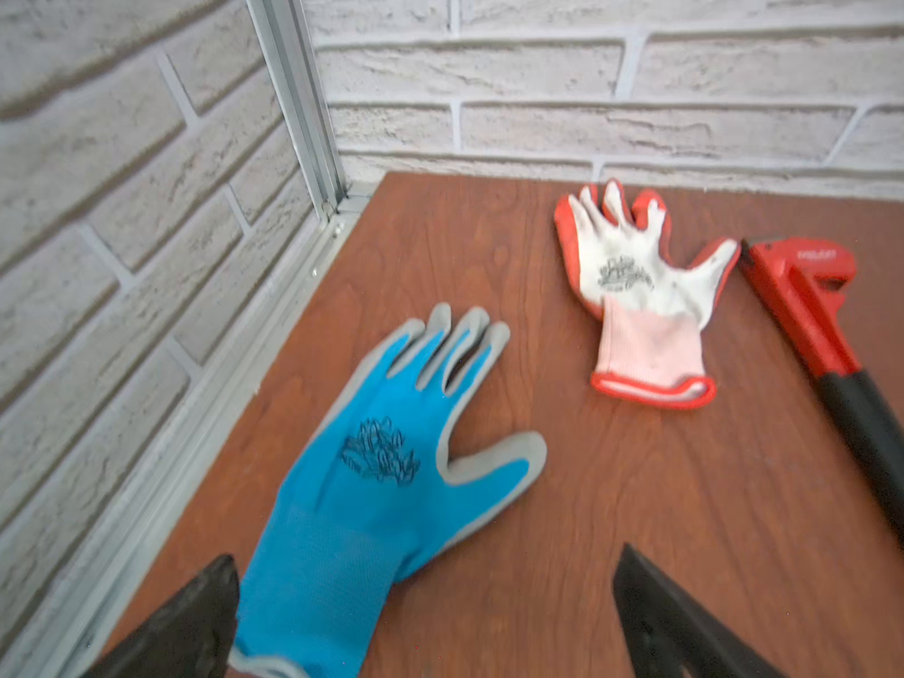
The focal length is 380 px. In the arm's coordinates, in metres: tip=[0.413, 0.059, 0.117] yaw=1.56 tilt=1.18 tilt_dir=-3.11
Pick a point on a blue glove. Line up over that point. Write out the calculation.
Blue glove: pixel (376, 500)
Spot straight below the gripper: (448, 634)
Gap right in the image ≈ -0.036 m
Gap up in the image ≈ 0.055 m
Image right, in the arm's axes = (cos(yaw), sin(yaw)) = (cos(1.56), sin(1.56)) = (0.011, 1.000)
Image up, in the arm's axes = (-sin(yaw), cos(yaw)) = (-1.000, 0.011)
Move = gap right × image right + gap up × image up = -0.036 × (0.011, 1.000) + 0.055 × (-1.000, 0.011) = (-0.055, -0.035) m
Target = tip + move = (0.413, 0.059) + (-0.055, -0.035) = (0.358, 0.024) m
Length of the move = √((-0.055)² + (-0.035)²) = 0.065 m
Already lined up (within 0.02 m)? 0.065 ≥ 0.02, so no
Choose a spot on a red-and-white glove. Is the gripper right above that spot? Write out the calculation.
Red-and-white glove: pixel (650, 300)
Spot straight below the gripper: (448, 634)
Gap right in the image ≈ 0.151 m
Gap up in the image ≈ 0.179 m
Image right, in the arm's axes = (cos(yaw), sin(yaw)) = (cos(1.56), sin(1.56)) = (0.011, 1.000)
Image up, in the arm's axes = (-sin(yaw), cos(yaw)) = (-1.000, 0.011)
Move = gap right × image right + gap up × image up = 0.151 × (0.011, 1.000) + 0.179 × (-1.000, 0.011) = (-0.177, 0.153) m
Target = tip + move = (0.413, 0.059) + (-0.177, 0.153) = (0.236, 0.212) m
Length of the move = √((-0.177)² + 0.153²) = 0.234 m
Lined up (within 0.02 m)? 0.234 ≥ 0.02, so no
